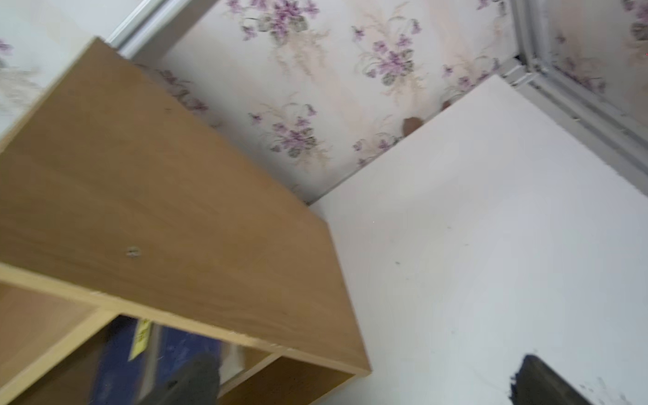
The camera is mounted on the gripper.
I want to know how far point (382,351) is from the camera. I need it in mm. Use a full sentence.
The distance from the camera to point (382,351) is 411 millimeters.
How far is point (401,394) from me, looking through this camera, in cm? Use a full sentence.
In camera coordinates, point (401,394) has a depth of 37.4 centimeters.
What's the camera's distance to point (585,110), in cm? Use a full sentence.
Along the camera's viewing axis, point (585,110) is 41.0 centimeters out.
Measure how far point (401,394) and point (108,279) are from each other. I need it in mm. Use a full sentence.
The vector from point (401,394) to point (108,279) has a length of 332 millimeters.
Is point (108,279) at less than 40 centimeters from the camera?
yes
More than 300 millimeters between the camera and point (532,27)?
yes
